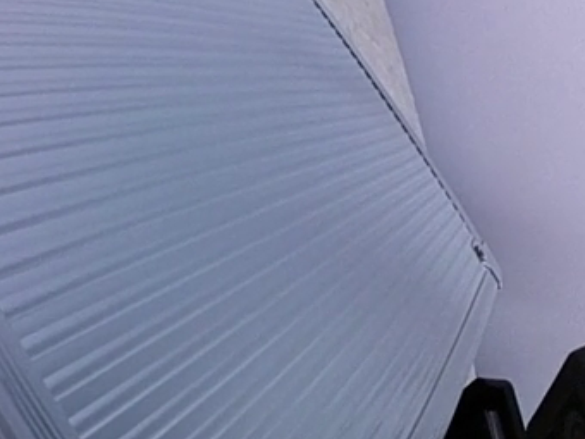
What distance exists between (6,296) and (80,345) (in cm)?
1.2

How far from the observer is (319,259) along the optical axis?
0.137 meters

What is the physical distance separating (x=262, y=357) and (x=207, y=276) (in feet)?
0.056

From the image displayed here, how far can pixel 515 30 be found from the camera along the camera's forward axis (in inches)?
28.17

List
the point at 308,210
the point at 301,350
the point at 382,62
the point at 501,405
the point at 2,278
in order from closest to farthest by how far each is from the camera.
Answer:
the point at 2,278, the point at 301,350, the point at 308,210, the point at 501,405, the point at 382,62

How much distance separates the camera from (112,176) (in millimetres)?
97

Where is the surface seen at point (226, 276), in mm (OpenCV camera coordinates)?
(-12, 10, 108)

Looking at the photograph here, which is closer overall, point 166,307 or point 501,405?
point 166,307

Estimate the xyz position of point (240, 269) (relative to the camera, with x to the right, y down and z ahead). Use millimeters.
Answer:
(-10, 9, 112)

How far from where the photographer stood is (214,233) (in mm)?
111

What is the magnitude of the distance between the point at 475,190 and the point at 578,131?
0.152m

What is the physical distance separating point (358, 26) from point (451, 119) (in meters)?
0.232

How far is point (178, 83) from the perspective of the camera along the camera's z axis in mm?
126

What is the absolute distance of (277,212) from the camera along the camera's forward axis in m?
0.132

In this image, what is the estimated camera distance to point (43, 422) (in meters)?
0.061

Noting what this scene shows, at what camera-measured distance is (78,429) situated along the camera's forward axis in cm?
6.8

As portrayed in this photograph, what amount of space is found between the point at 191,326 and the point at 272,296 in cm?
2.4

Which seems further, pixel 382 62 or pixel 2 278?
pixel 382 62

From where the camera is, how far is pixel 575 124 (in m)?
0.685

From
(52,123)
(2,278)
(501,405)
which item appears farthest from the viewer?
(501,405)

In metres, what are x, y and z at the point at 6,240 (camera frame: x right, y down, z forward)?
(-0.038, 0.002, 0.074)

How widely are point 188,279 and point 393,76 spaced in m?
0.582

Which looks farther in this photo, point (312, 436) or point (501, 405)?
point (501, 405)
